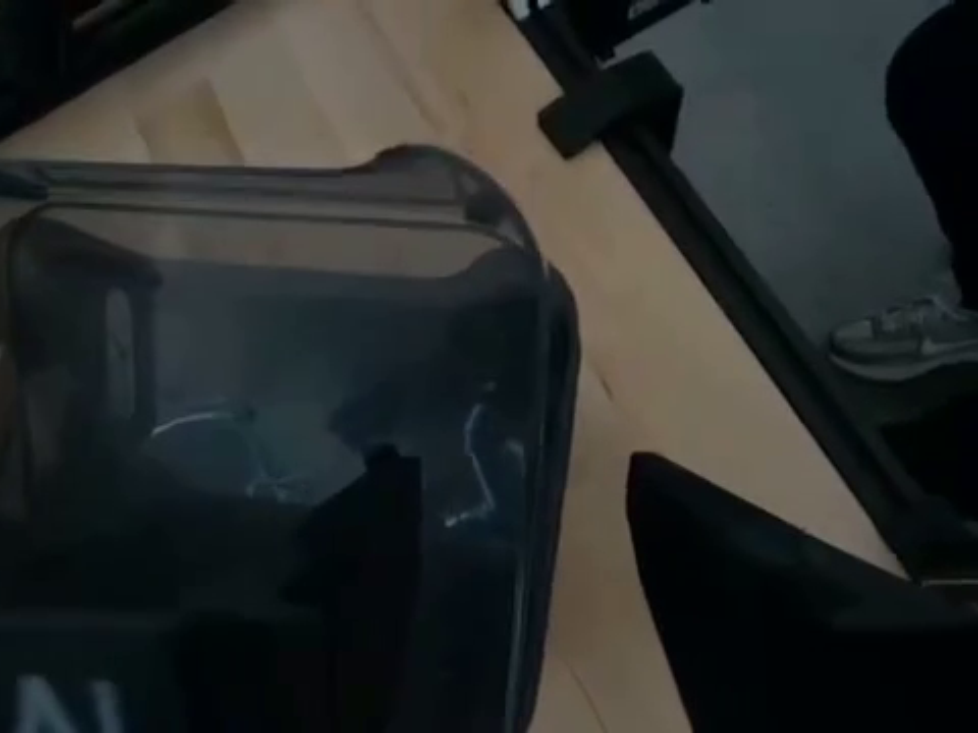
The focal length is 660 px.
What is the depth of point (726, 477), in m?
0.258
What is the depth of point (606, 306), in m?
0.289
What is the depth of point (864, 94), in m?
1.222
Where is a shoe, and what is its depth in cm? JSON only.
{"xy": [928, 334], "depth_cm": 100.2}
